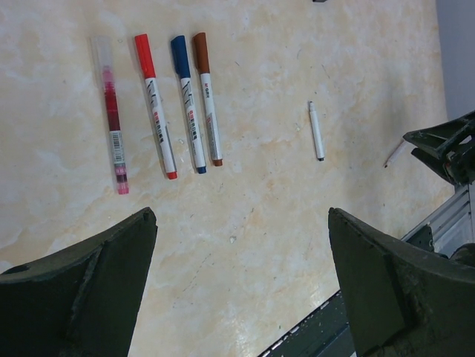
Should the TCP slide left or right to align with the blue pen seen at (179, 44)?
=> left
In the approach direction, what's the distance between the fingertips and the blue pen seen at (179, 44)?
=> 206 millimeters
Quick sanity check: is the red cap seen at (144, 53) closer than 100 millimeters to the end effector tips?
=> no
